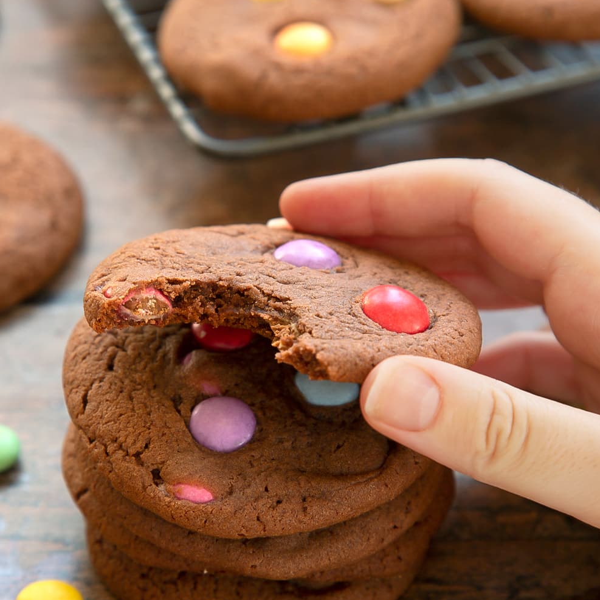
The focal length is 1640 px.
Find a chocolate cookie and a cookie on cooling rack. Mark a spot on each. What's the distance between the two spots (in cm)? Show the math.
Chocolate cookie: at (287, 297), depth ≈ 32.6 cm
Cookie on cooling rack: at (307, 29), depth ≈ 45.9 cm
Difference in the image plane ≈ 7.6 cm
Depth difference = 45.9 − 32.6 = 13.3 cm
Total distance = √(difference in the image plane² + depth difference²) = √(7.6² + 13.3²) = 15.3 cm
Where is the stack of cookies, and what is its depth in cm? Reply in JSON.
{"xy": [251, 428], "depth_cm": 34.0}
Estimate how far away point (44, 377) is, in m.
0.419
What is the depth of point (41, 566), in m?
0.373
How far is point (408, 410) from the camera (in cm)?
30.6
